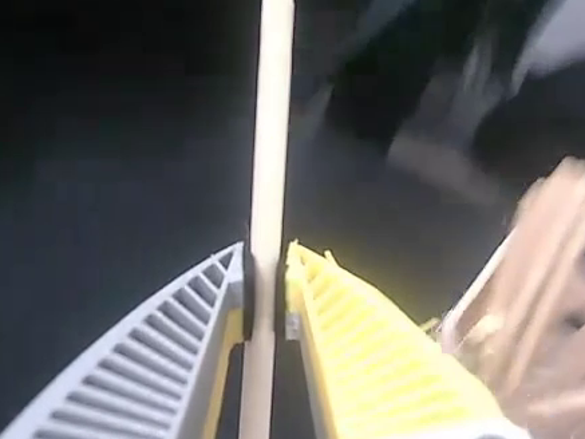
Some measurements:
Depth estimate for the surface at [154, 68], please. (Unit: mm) 438 millimetres
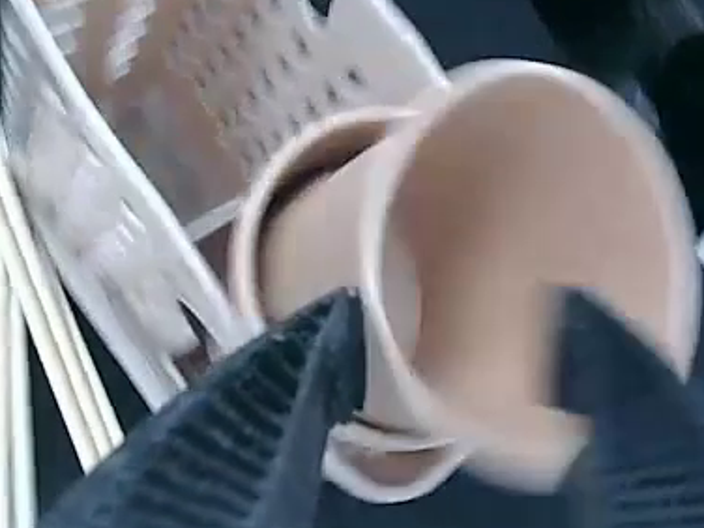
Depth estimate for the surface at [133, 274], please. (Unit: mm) 242 millimetres
